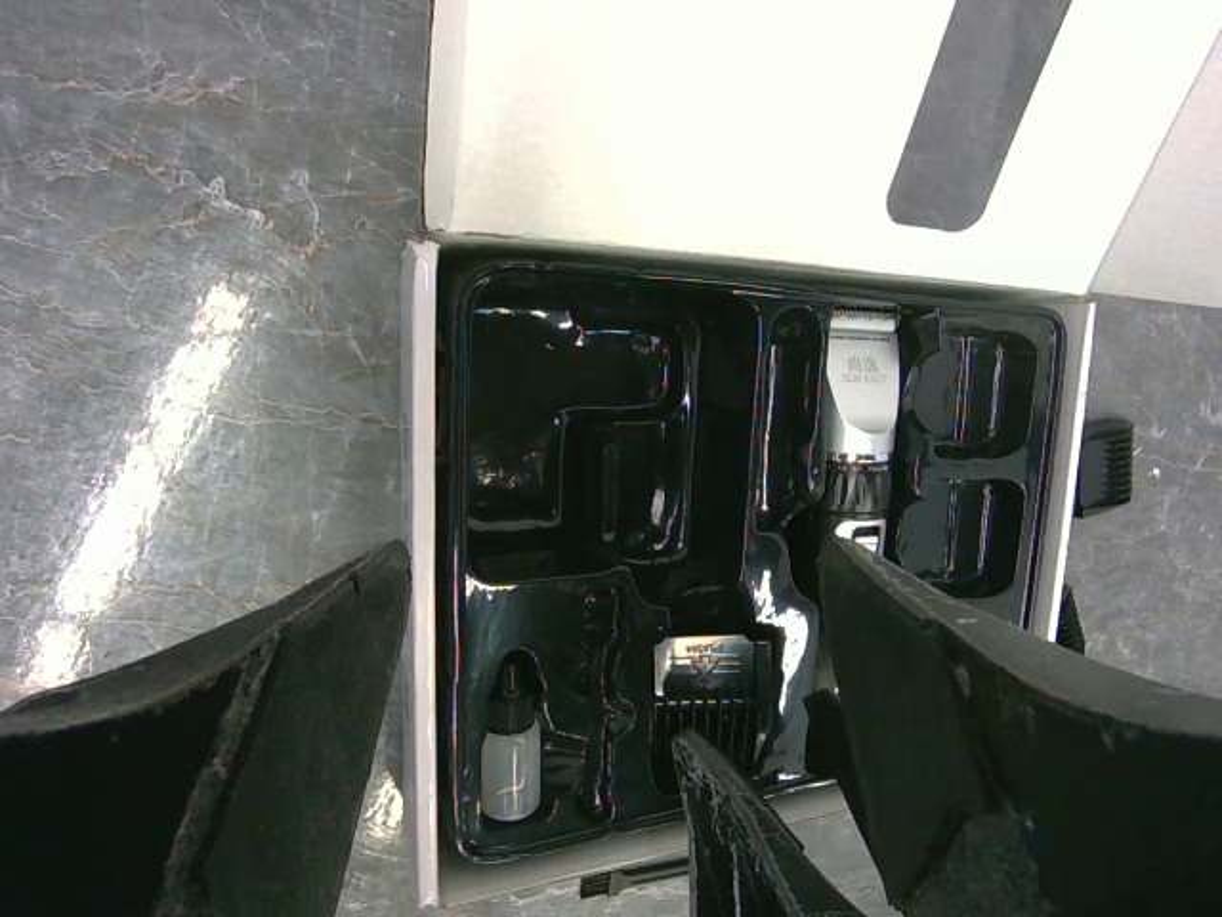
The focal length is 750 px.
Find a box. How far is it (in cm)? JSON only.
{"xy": [711, 134], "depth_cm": 21.2}
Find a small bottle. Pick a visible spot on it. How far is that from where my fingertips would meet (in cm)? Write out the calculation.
Where the fingertips would meet: at (612, 554), depth ~ 14.9 cm
Small bottle: at (510, 778), depth ~ 24.6 cm
Forward = object depth - fingertip depth = 24.6 - 14.9 = 9.7 cm
Right of the fingertips ~ -3.5 cm
Down from the fingertips ~ 8.6 cm
Total distance = sqrt(forward**2 + right**2 + down**2) = sqrt(9.7**2 + (-3.5)**2 + 8.6**2) = 13.4 cm
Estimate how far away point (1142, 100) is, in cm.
26.5
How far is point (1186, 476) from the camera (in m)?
0.45
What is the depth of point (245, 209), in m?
0.24
